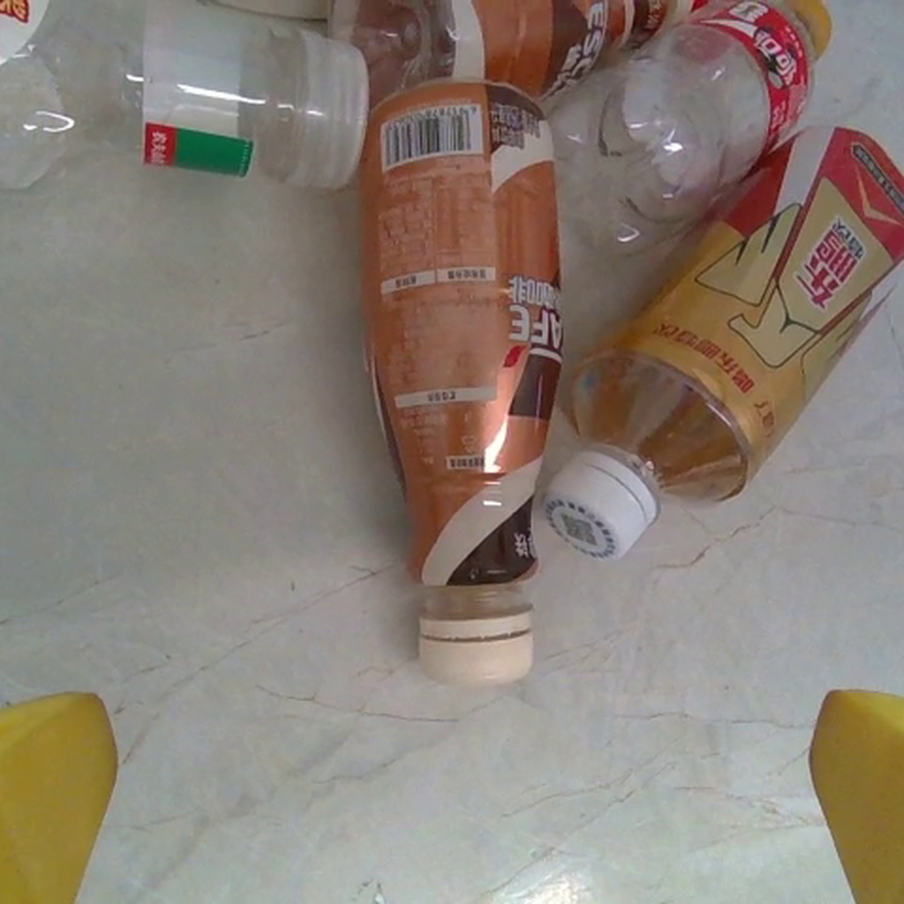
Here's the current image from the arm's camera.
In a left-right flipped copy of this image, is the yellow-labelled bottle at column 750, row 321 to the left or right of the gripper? left
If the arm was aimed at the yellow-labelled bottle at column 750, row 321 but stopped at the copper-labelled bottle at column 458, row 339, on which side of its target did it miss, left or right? left
